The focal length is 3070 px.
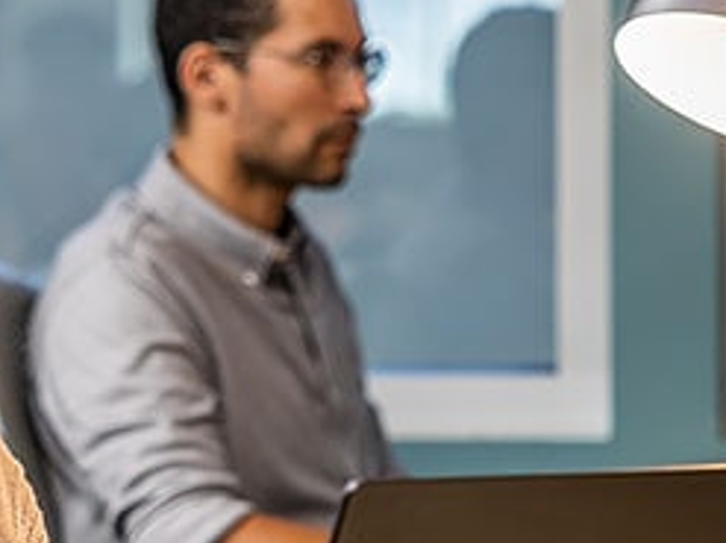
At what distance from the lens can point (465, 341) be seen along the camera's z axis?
4.10 metres

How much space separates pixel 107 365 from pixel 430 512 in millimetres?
1991

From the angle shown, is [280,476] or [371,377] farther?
[371,377]

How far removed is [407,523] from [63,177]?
3.01 meters

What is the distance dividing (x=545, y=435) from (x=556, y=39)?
0.52 metres

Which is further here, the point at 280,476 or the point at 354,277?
the point at 354,277

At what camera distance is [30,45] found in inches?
164

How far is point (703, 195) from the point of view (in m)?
3.89

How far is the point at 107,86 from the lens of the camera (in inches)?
164

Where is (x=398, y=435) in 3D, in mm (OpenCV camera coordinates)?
(46, 216, 4030)

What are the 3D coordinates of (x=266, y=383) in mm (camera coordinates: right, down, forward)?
(-106, 122, 3364)

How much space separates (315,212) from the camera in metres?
4.12

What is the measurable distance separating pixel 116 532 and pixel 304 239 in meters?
0.48

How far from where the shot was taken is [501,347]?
4.09 meters

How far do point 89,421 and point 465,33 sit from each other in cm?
114

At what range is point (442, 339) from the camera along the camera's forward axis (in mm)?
4101

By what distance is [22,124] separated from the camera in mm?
4159

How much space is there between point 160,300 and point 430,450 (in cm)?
84

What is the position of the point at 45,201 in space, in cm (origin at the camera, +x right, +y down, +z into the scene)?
(-43, -10, 417)

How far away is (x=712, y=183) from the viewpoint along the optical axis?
3.89 meters
